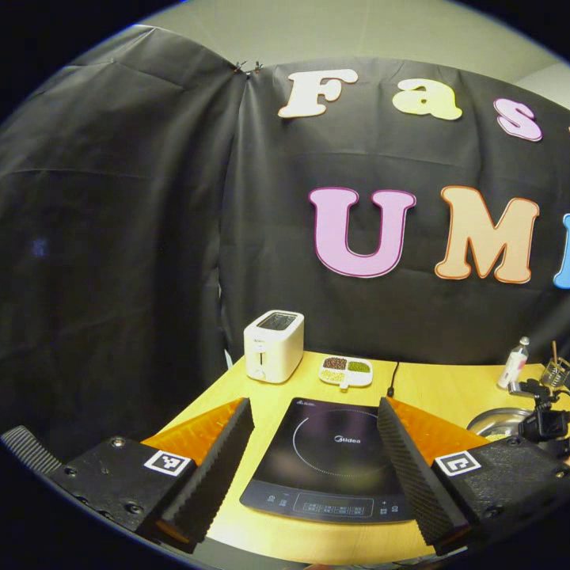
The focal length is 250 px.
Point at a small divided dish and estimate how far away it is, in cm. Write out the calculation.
Location: (347, 371)
Endpoints: (319, 370), (373, 377)
Apparent size = √((373 − 319)² + (377 − 370)²) = 54 px
Real size ≈ 16.0 cm
Distance = focal length × real size ÷ apparent size = 250 × 16.0 ÷ 54 = 74.1 cm
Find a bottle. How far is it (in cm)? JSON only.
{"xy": [514, 363], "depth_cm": 53.4}
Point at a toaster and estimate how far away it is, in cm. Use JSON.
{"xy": [274, 345], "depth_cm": 61.6}
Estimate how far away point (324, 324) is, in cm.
81.9
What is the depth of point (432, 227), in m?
0.666
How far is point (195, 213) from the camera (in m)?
0.718
